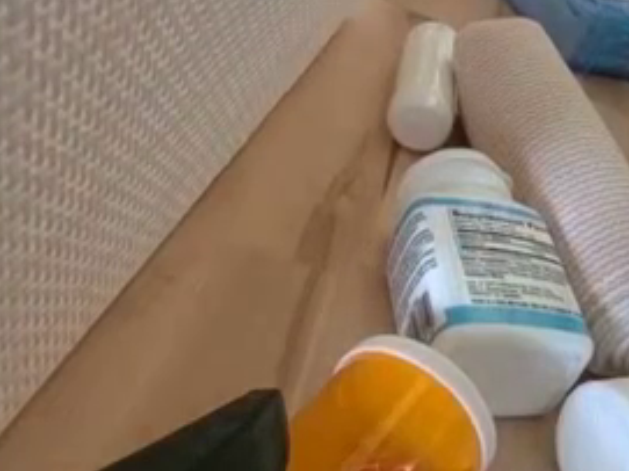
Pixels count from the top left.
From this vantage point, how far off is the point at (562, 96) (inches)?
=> 11.4 in.
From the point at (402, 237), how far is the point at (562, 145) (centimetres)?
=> 7.9 cm.
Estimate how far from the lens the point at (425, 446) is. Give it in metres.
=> 0.165 m.
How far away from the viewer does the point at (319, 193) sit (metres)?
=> 0.279 m.
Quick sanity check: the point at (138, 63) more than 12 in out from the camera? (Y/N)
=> N.
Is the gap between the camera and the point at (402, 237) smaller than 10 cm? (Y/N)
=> N.
